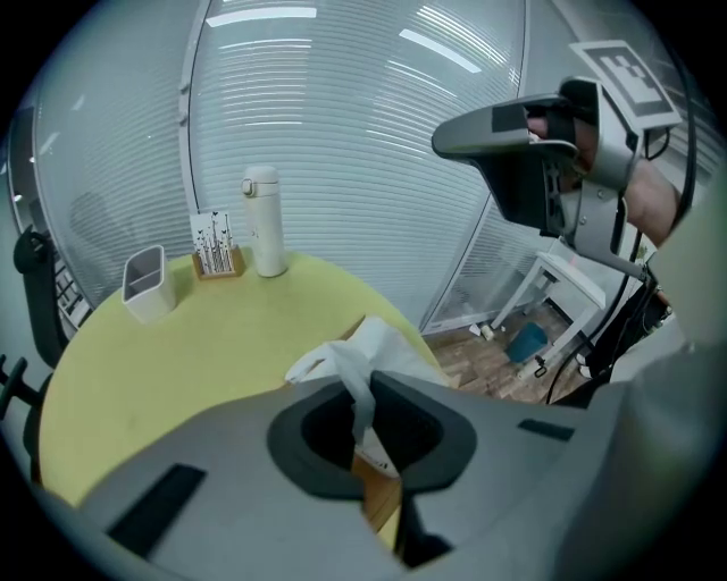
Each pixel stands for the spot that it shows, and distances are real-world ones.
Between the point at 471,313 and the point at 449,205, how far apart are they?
88.4cm

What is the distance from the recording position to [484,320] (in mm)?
1213

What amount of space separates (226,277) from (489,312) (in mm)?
1584

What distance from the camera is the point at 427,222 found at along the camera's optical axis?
1.943 ft

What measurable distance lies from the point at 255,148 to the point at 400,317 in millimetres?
541

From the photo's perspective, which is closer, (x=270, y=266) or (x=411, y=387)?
(x=411, y=387)

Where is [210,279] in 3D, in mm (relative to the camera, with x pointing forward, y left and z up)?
(291, 324, 22)

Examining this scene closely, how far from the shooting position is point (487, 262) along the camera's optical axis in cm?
80.9

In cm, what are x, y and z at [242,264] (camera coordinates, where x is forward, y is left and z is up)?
(32.4, 26.3, 5.5)

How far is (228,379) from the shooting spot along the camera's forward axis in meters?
0.176

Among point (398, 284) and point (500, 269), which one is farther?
point (500, 269)

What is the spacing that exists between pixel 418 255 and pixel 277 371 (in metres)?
0.640

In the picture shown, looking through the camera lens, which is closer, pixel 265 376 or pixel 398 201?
pixel 265 376

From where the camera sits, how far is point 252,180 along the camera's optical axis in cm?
20.6

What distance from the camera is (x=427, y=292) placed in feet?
2.775

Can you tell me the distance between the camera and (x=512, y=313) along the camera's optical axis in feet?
4.611

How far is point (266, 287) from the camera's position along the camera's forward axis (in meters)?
0.305
